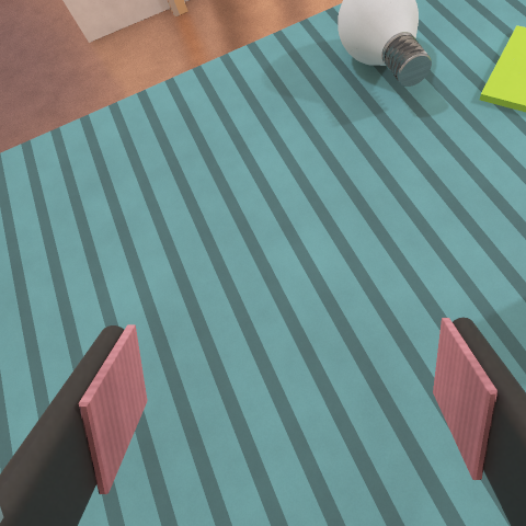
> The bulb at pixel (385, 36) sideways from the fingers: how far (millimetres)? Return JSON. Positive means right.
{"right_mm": 68}
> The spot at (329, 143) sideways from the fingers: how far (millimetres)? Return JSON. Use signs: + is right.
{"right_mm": 30}
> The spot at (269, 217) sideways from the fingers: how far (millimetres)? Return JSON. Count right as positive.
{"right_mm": -13}
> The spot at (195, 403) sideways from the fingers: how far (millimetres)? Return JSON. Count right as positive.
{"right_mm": -54}
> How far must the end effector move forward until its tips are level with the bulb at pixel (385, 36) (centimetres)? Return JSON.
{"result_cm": 25.7}
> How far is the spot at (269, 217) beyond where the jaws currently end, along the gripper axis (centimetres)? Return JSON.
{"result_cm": 20.7}
